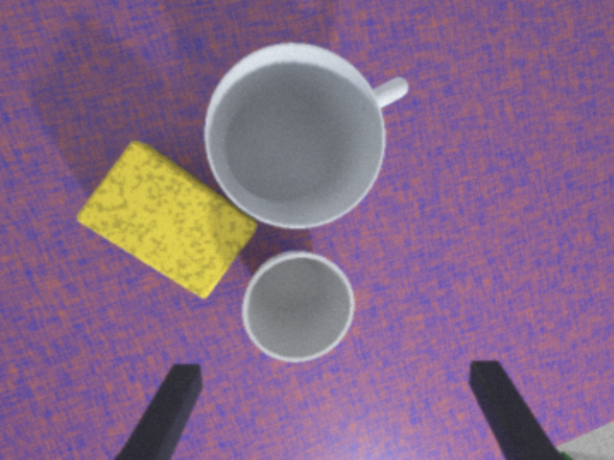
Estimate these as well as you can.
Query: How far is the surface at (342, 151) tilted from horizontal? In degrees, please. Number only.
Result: 88
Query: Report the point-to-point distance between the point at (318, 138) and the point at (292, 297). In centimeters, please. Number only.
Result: 11.5
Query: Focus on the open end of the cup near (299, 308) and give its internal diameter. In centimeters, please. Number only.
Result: 6.2
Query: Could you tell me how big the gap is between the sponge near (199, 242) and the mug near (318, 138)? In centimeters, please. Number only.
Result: 1.1
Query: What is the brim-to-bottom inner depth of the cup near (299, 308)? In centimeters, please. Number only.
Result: 5.1
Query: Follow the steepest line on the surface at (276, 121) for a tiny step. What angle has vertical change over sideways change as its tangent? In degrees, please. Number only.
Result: 0
